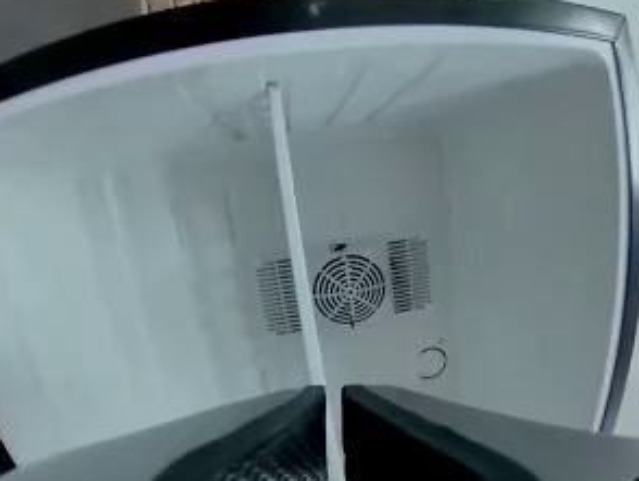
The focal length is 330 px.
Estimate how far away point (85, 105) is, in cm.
13.2
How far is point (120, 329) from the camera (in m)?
0.306
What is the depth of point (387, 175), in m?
0.347
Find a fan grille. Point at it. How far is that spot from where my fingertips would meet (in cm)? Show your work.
Where the fingertips would meet: pixel (349, 379), depth ≈ 11.0 cm
Fan grille: pixel (346, 290), depth ≈ 35.4 cm
Forward = object depth - fingertip depth = 35.4 - 11.0 = 24.4 cm
Right of the fingertips ≈ 1.3 cm
Down from the fingertips ≈ 1.4 cm
Straight-line distance = √(forward² + right² + down²) = √(24.4² + 1.3² + 1.4²) = 24.5 cm
